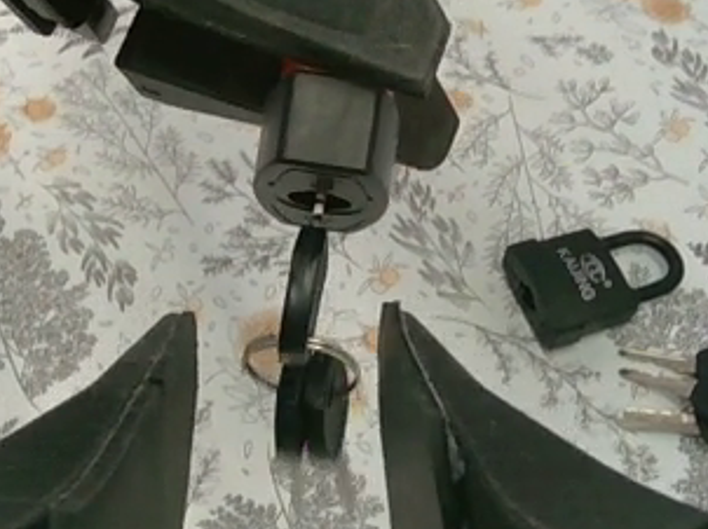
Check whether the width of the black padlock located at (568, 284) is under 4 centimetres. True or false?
False
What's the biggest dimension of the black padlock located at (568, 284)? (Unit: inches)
3.5 inches
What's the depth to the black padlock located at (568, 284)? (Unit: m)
0.460 metres
